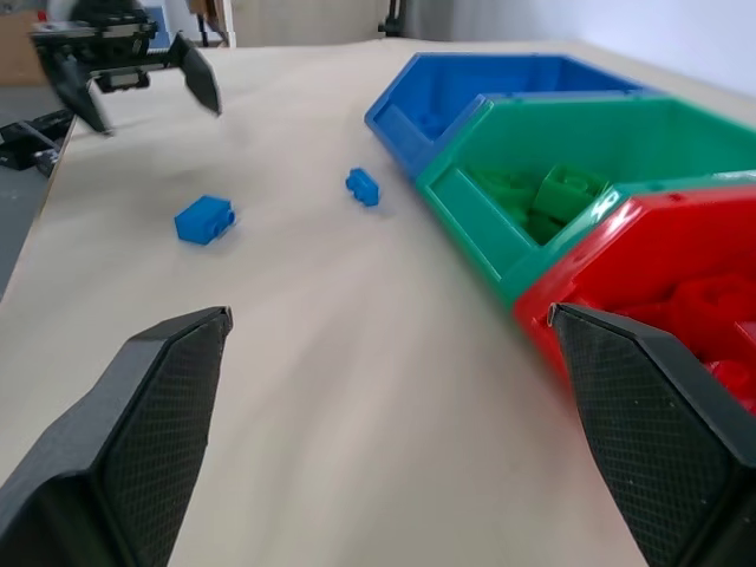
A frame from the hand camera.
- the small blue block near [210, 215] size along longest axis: 36 millimeters
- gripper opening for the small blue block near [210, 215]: 25 millimeters
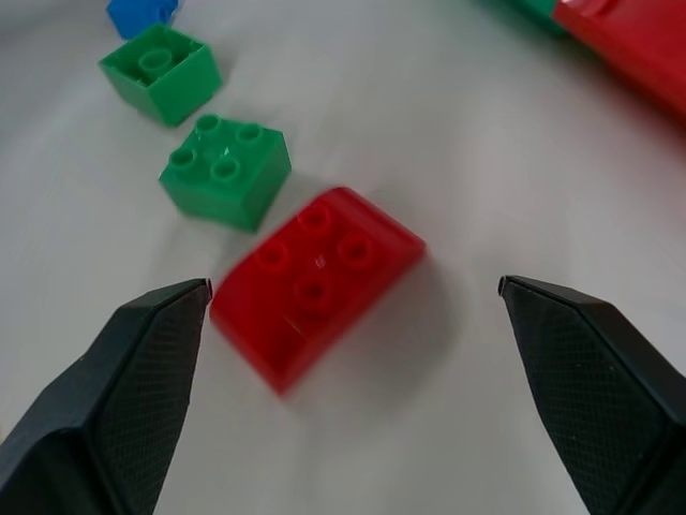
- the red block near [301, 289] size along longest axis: 58 millimeters
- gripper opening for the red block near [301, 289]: 34 millimeters
